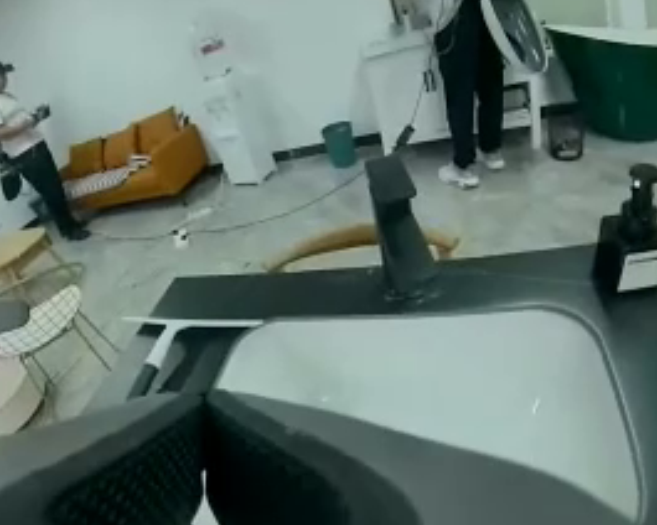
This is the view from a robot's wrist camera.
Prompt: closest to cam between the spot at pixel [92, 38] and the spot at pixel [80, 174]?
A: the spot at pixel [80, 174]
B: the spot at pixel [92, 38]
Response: B

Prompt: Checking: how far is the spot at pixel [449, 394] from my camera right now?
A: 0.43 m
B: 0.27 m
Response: A

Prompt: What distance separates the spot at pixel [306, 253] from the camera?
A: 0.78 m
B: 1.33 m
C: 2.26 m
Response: A

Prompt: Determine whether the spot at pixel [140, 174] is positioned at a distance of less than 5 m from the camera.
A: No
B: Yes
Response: B

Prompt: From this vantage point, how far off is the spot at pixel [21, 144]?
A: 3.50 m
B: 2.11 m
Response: B

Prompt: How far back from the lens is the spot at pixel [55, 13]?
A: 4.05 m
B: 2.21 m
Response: B

